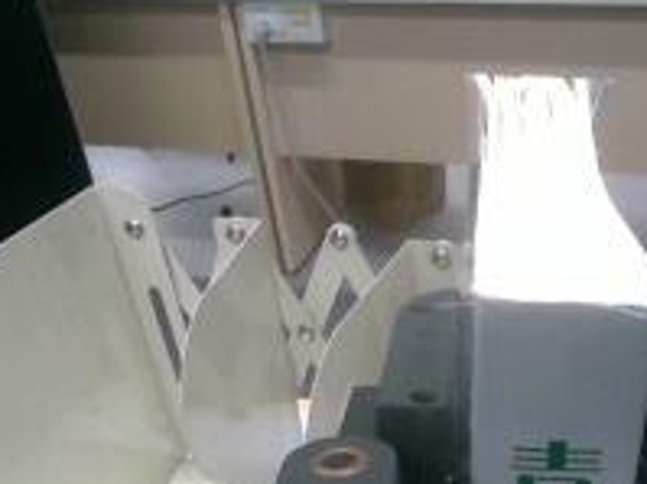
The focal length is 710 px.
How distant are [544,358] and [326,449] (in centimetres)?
2.4

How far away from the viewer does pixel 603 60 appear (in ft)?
4.389

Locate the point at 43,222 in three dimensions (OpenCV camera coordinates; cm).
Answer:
(-11.1, -0.7, 31.8)

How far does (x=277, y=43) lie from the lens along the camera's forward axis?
1.578m

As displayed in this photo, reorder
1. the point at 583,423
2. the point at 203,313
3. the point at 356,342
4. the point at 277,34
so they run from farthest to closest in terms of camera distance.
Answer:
the point at 277,34 → the point at 203,313 → the point at 356,342 → the point at 583,423

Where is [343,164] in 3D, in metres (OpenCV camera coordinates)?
(0.063, -0.209, 1.971)

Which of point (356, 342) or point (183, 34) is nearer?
point (356, 342)

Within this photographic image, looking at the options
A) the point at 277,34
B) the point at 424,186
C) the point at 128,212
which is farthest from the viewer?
the point at 424,186

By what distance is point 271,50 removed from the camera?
1595 millimetres

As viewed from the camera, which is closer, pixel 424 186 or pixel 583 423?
pixel 583 423

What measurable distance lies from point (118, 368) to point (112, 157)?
2.376m

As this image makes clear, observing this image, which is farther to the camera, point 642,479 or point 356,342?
point 356,342

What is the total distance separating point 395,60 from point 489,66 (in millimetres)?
198

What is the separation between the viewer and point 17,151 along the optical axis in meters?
1.506

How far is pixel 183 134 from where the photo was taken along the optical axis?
5.845ft

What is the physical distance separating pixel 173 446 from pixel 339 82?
4.115 feet

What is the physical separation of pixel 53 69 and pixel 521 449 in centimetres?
144.0

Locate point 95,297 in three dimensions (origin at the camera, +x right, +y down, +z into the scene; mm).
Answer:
(-101, 26, 349)

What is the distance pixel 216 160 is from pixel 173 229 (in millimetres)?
447

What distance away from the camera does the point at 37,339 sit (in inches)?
12.48

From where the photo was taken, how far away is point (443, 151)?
61.64 inches

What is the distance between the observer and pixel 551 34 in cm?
135.3

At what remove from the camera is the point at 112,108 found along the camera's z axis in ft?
5.953
